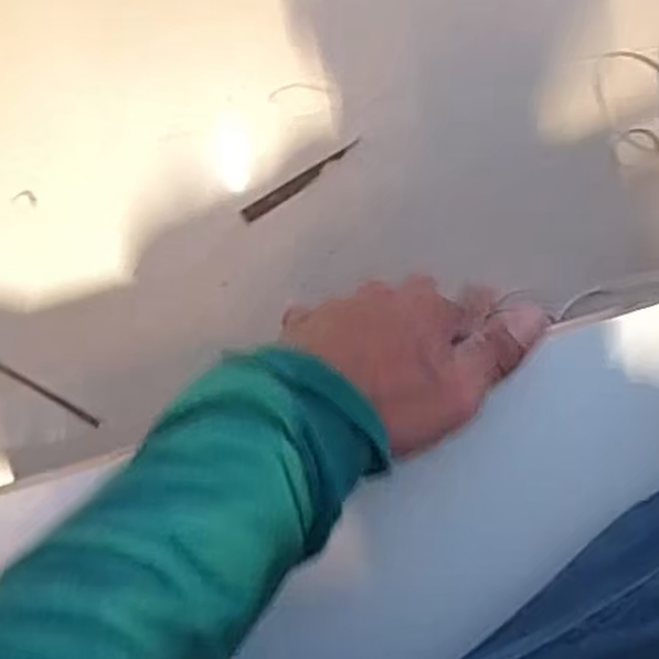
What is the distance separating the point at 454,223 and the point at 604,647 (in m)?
0.479

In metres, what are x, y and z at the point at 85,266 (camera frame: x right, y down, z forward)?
(-0.226, -0.061, 0.764)

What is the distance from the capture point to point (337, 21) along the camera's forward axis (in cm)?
71.4

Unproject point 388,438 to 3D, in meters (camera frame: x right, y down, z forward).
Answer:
(0.024, 0.044, 0.353)

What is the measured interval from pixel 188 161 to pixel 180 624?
531mm

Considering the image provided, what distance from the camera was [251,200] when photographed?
755 millimetres

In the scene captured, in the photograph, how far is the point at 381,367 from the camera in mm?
357

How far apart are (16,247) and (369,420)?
20.66 inches

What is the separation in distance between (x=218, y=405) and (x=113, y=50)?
49.4 centimetres

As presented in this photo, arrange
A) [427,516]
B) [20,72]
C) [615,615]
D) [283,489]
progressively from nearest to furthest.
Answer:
[283,489]
[615,615]
[427,516]
[20,72]

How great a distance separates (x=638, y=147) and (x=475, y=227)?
167 millimetres

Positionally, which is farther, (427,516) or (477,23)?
(477,23)

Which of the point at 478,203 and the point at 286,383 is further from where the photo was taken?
the point at 478,203

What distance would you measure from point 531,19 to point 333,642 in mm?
555

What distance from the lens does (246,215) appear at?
758 millimetres

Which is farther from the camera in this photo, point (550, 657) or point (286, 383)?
point (550, 657)

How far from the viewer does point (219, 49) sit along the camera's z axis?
2.369 feet

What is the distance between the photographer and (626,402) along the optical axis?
45.0cm

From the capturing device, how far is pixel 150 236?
76.0 centimetres

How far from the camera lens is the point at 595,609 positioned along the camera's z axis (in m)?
0.382

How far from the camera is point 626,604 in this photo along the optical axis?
1.228 ft

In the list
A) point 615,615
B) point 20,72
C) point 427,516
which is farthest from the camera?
point 20,72

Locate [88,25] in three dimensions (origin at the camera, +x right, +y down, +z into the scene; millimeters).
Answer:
(-216, -274, 721)
